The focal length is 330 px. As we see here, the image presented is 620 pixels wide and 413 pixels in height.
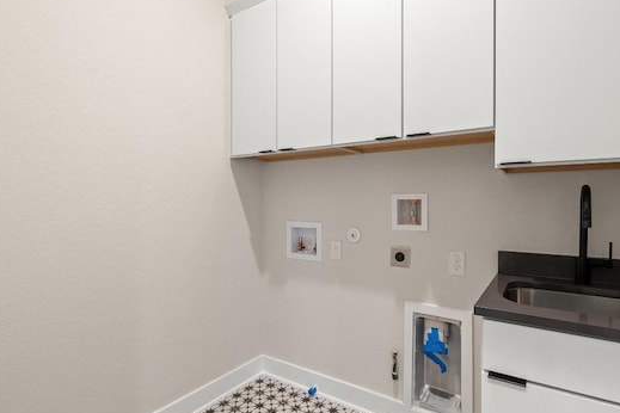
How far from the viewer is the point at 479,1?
1250mm

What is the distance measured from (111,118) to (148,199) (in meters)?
0.41

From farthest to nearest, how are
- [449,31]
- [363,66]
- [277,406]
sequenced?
1. [277,406]
2. [363,66]
3. [449,31]

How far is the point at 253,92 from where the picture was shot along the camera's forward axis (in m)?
1.99

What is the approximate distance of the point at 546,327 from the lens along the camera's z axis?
931 mm

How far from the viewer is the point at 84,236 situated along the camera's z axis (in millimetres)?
1524

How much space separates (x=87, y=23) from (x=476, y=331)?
2.25 m

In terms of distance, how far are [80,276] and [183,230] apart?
51cm

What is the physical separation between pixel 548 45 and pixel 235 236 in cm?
185

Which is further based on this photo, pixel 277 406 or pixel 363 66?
pixel 277 406

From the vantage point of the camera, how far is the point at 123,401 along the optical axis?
5.39 ft

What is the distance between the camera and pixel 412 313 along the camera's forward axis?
1.72 meters

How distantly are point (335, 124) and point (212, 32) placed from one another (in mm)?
1011

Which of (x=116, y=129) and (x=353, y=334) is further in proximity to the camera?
(x=353, y=334)

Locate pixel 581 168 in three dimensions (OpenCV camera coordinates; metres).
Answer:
(1.12, -0.15, 1.28)

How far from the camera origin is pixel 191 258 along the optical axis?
194 centimetres

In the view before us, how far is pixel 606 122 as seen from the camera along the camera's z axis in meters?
1.01

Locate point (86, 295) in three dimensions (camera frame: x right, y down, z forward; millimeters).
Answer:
(-973, 395, 1528)

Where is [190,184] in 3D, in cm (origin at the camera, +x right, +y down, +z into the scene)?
(-66, -12, 193)

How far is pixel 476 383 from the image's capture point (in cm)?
154

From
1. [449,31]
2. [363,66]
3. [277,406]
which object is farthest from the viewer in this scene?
[277,406]

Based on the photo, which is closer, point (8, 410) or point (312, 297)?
point (8, 410)

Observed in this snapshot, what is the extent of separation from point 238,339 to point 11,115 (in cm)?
161
